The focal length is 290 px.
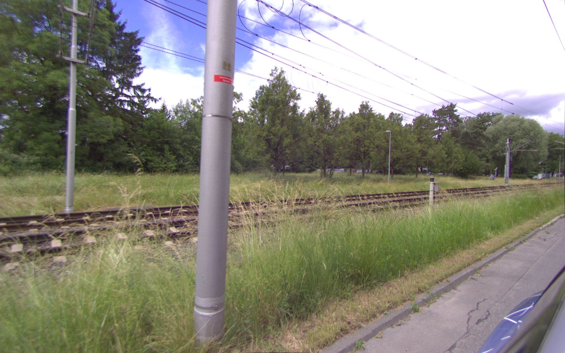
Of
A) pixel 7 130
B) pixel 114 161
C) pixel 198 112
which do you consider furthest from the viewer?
pixel 198 112

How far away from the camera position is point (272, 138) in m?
26.5

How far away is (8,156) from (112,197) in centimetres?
1396

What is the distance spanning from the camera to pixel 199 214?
389 inches

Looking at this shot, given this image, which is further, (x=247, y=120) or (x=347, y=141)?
(x=347, y=141)

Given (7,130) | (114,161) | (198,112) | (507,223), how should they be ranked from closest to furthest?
(507,223) < (7,130) < (114,161) < (198,112)

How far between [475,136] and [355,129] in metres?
47.0

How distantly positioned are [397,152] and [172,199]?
32918 mm

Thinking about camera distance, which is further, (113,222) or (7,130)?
(7,130)

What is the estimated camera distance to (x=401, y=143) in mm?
39813

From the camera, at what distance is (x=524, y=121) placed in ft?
251

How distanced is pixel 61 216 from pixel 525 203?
44.6ft

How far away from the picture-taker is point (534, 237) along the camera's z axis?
7090 millimetres

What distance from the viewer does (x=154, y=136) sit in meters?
28.6

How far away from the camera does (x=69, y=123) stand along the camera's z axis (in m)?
25.3

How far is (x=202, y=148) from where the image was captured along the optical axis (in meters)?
32.9

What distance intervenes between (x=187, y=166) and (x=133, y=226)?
24566 millimetres

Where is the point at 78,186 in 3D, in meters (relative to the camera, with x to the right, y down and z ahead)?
(-11.24, 0.73, 16.39)

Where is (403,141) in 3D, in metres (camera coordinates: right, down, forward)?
(17.13, -4.25, 40.12)

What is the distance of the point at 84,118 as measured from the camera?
1058 inches

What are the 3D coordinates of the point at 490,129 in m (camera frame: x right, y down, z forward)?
(56.17, -11.17, 77.42)

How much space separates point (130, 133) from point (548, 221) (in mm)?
30283

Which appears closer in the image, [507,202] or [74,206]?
[74,206]
